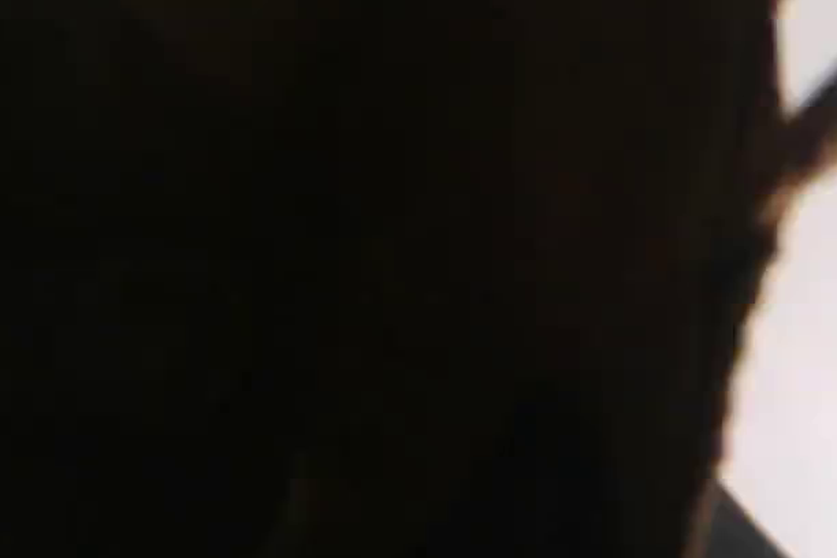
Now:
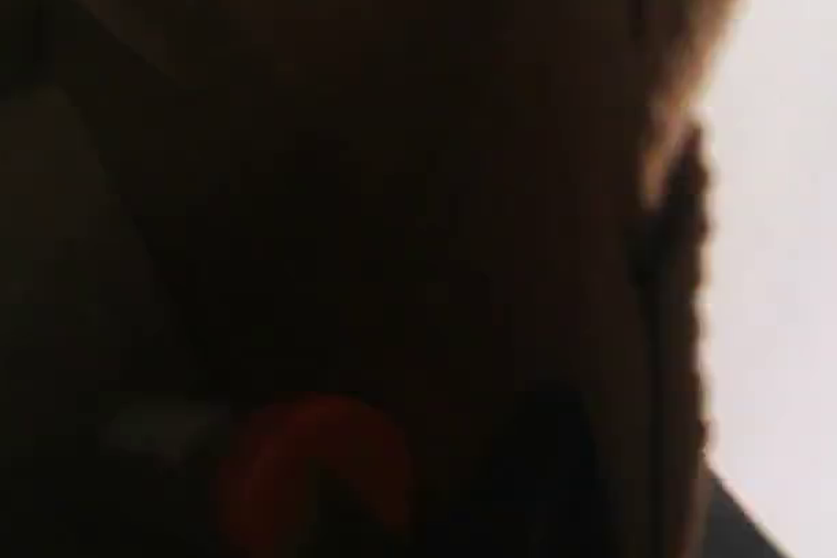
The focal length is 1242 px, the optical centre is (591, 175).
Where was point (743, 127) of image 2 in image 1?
out of view
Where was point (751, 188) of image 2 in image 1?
out of view
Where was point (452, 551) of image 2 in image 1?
on the gripper
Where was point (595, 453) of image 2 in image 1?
on the gripper
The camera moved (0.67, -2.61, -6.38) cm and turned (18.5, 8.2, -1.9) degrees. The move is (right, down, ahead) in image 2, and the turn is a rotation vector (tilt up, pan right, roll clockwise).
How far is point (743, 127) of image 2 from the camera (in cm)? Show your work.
Match in image 1: out of view, so can't triangulate
Estimated depth: about 33.6 cm
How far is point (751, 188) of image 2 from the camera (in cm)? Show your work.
Match in image 1: out of view, so can't triangulate
Estimated depth: about 33.2 cm
